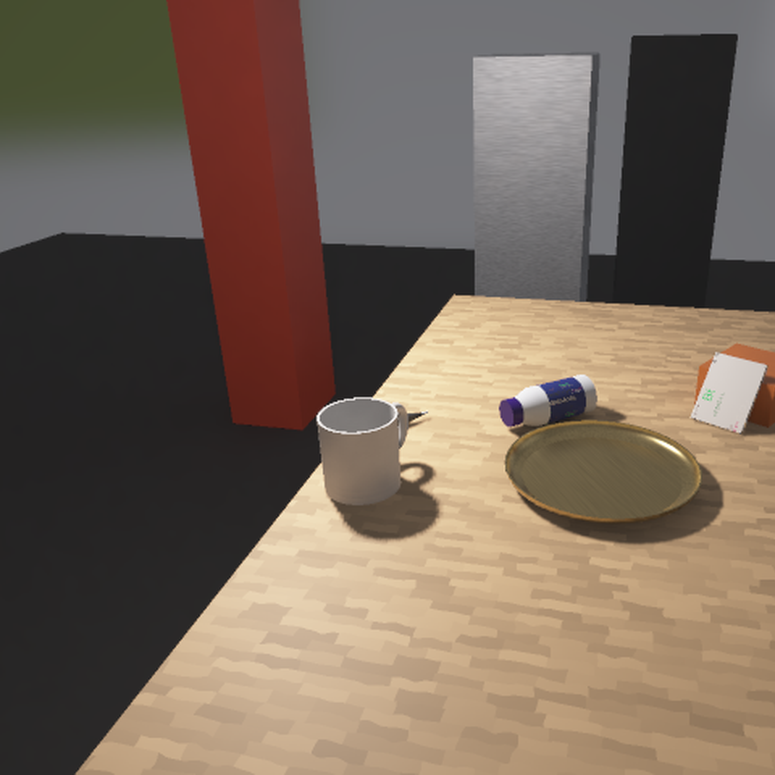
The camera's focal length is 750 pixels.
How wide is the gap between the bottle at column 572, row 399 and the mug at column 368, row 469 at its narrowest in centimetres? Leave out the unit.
11.3
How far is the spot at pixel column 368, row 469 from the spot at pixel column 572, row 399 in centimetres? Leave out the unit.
25.5
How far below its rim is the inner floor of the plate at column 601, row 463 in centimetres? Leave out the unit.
1.3
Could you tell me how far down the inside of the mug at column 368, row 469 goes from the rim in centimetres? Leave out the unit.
7.1
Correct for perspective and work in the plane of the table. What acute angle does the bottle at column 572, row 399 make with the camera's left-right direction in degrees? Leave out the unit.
23
